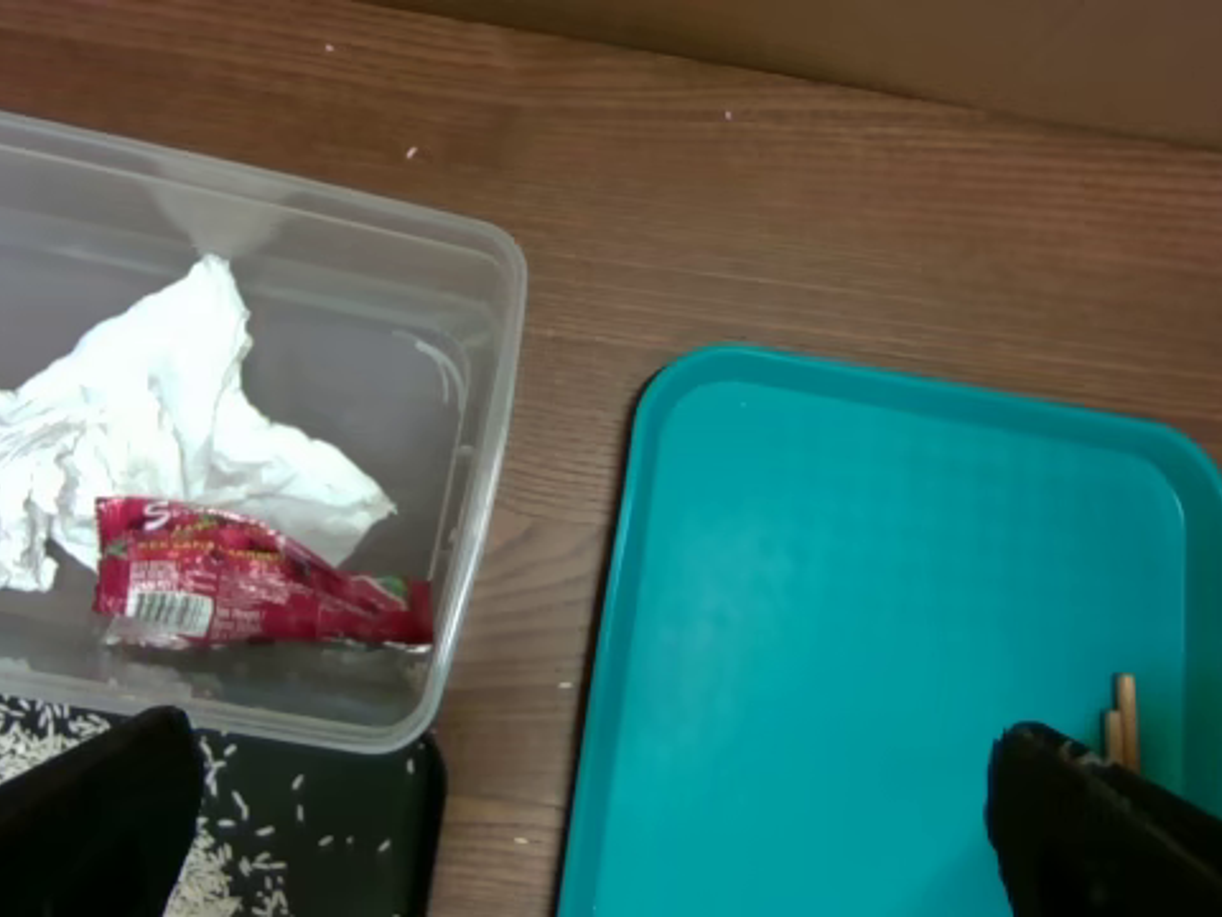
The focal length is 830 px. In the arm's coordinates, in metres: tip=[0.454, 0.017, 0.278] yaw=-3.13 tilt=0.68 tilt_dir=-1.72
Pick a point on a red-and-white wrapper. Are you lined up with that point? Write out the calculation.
Red-and-white wrapper: at (207, 582)
Where the gripper would land if lowered straight down: (514, 668)
Gap right in the image ≈ -0.124 m
Gap up in the image ≈ 0.034 m
Image right, in the arm's axes = (cos(yaw), sin(yaw)) = (cos(-3.13), sin(-3.13)) = (-1.000, -0.012)
Image up, in the arm's axes = (-sin(yaw), cos(yaw)) = (0.012, -1.000)
Move = gap right × image right + gap up × image up = -0.124 × (-1.000, -0.012) + 0.034 × (0.012, -1.000) = (0.124, -0.033) m
Target = tip + move = (0.454, 0.017) + (0.124, -0.033) = (0.578, -0.016) m
Distance to move = √(0.124² + (-0.033)²) = 0.128 m
Lined up (within 0.02 m)? 0.128 ≥ 0.02, so no
